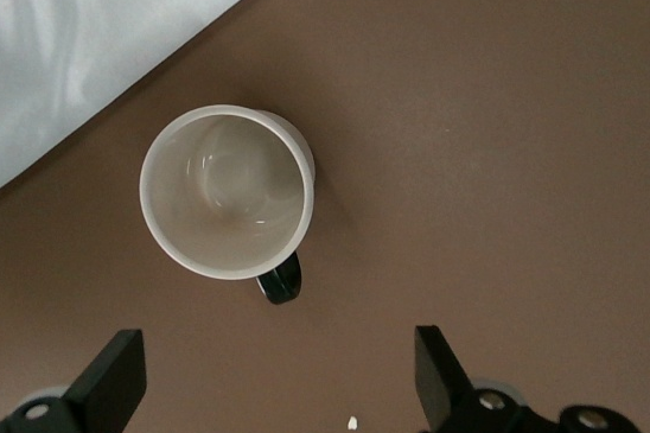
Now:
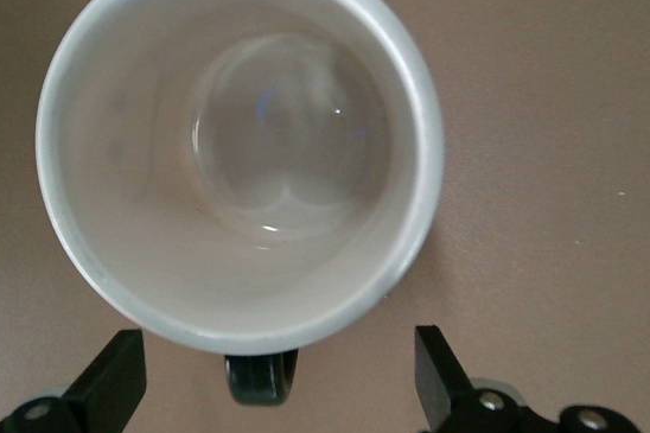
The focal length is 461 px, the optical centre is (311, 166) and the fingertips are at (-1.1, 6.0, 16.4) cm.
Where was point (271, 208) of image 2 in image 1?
[262, 210]
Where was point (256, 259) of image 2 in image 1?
[261, 237]
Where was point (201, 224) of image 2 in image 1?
[228, 232]
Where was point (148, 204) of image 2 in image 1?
[199, 231]
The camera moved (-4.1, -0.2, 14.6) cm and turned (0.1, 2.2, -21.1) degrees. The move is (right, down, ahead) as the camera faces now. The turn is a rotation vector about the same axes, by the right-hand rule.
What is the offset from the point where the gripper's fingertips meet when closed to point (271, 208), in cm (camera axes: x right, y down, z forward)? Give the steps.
Same point in image 1: (262, 210)
Lens distortion: small
Corrected for the turn = (262, 210) rotated by (-0.1, -2.2, 21.1) degrees = (232, 187)
Parallax in x = 232 − 271 = -39 px
Pixels from centre = 232 − 311 = -79 px
Depth = (focal length × move right − pixels from centre × move ahead) ÷ parallax = (461 × (-4.1) − (-79) × 14.6) ÷ (-39) = (-1890.1 − (-1153.4)) ÷ (-39) = -736.7 ÷ (-39) = 18.9 cm
Right of the camera = (x − centre x) × depth ÷ focal length = (271 − 311) × 18.9 ÷ 461 = -1.6 cm
Down from the camera = (y − centre y) × depth ÷ focal length = (208 − 166) × 18.9 ÷ 461 = 1.7 cm
Offset = (right, down, depth) − fingertips = (-1.6, 1.7, 18.9) − (-1.1, 6.0, 16.4) = (-0.5, -4.3, 2.5) cm
Between the fingers? no
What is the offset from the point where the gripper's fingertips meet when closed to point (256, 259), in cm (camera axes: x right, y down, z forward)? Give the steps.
Same point in image 1: (261, 237)
Lens distortion: small
Corrected for the turn = (261, 237) rotated by (-0.1, -2.2, 21.1) degrees = (221, 212)
Parallax in y = 212 − 259 = -47 px
Pixels from centre = 212 − 166 = 46 px
Depth = (focal length × move down − pixels from centre × move ahead) ÷ parallax = (461 × (-0.2) − 46 × 14.6) ÷ (-47) = (-92.2 − 671.6) ÷ (-47) = -763.8 ÷ (-47) = 16.3 cm
Right of the camera = (x − centre x) × depth ÷ focal length = (256 − 311) × 16.3 ÷ 461 = -1.9 cm
Down from the camera = (y − centre y) × depth ÷ focal length = (259 − 166) × 16.3 ÷ 461 = 3.3 cm
Offset = (right, down, depth) − fingertips = (-1.9, 3.3, 16.3) − (-1.1, 6.0, 16.4) = (-0.8, -2.7, -0.1) cm
Between the fingers? no
